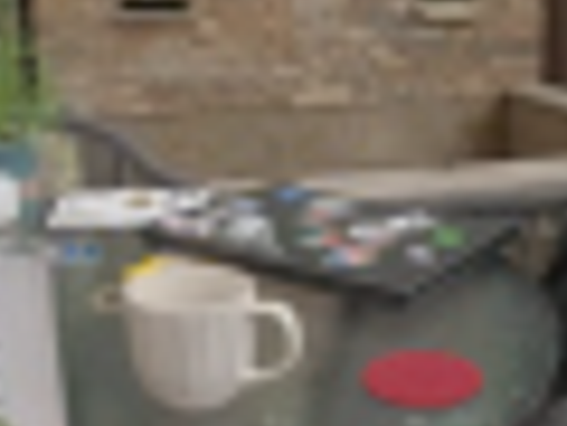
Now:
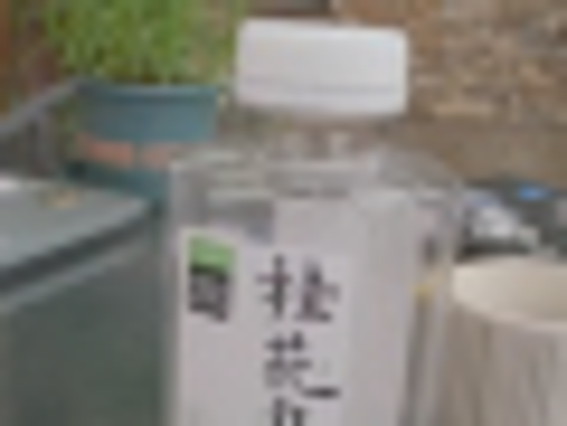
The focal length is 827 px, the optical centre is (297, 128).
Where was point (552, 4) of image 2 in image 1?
out of view
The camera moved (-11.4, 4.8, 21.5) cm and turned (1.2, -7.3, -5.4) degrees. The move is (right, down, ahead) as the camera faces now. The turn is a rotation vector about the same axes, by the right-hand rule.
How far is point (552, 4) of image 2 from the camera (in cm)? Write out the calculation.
In image 1: out of view, so can't triangulate
Depth ≈ 356.0 cm
